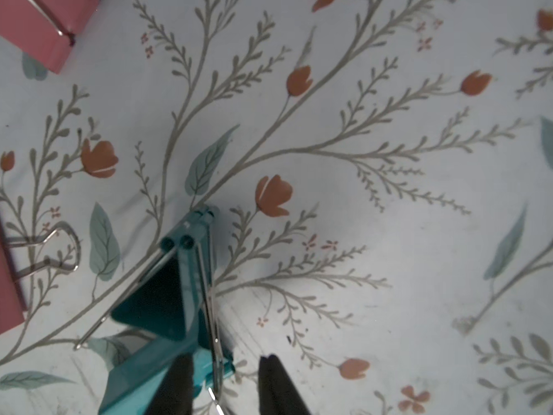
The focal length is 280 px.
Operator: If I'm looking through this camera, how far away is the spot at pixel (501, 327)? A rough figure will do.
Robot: 12 cm
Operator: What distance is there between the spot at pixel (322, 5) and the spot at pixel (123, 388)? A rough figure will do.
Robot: 16 cm
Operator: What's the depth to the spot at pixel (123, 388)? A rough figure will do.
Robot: 10 cm
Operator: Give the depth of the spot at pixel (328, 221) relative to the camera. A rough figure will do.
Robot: 12 cm
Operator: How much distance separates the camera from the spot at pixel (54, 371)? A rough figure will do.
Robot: 11 cm
